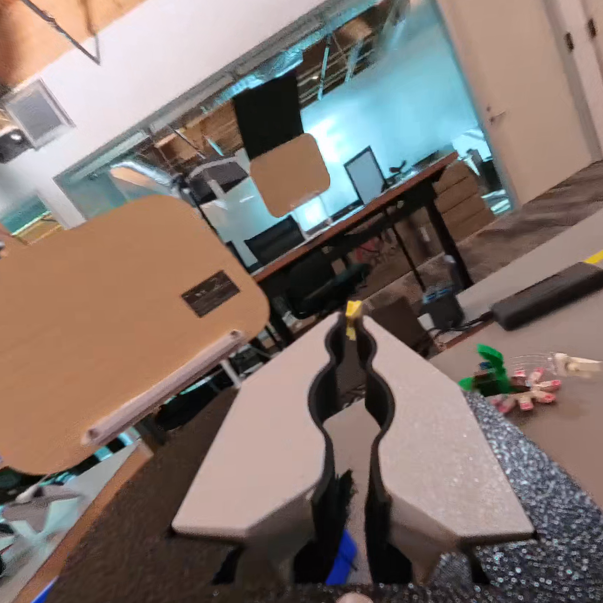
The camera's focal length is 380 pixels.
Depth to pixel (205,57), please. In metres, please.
3.7

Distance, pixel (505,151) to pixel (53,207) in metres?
4.3

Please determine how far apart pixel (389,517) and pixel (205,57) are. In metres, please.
4.3

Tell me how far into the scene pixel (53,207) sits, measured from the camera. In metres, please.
3.9

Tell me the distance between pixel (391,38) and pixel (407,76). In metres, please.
0.3

